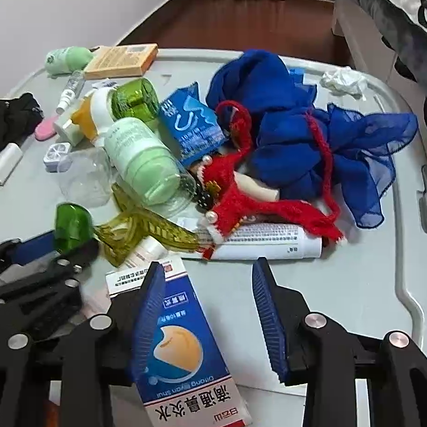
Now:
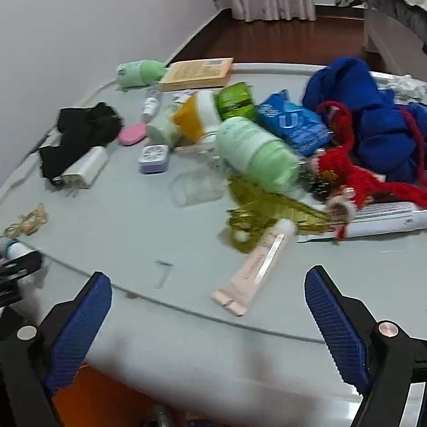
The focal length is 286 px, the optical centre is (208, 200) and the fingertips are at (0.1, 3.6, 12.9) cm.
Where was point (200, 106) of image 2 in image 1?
[94, 107]
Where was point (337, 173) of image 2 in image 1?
[221, 185]
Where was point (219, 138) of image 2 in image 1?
[106, 142]
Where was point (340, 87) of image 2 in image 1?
[245, 84]
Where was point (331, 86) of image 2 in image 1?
[234, 84]
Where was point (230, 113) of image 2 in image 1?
[124, 113]
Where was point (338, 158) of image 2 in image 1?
[223, 168]
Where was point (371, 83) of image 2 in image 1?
[285, 80]
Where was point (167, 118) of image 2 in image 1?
[70, 117]
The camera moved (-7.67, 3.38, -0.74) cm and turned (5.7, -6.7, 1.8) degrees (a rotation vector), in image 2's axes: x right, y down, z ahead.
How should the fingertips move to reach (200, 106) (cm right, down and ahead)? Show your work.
Same point in image 1: (94, 107)
Lens distortion: too large to triangulate
Depth ~ 28.4 cm
Right of the camera ~ -0.8 cm
Down from the camera ~ -9.6 cm
Offset = (right, down, depth) - fingertips = (-0.8, -9.6, 28.4) - (0.1, 3.6, 12.9) = (-0.9, -13.2, 15.5) cm
If I closed now, would that point be between the fingertips? no
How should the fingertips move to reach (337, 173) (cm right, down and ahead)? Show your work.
Same point in image 1: (221, 185)
Lens distortion: too large to triangulate
Depth ~ 23.3 cm
Right of the camera ~ 11.4 cm
Down from the camera ~ -2.4 cm
Offset = (right, down, depth) - fingertips = (11.4, -2.4, 23.3) - (0.1, 3.6, 12.9) = (11.3, -6.0, 10.4) cm
If I closed now, would that point be between the fingertips? no
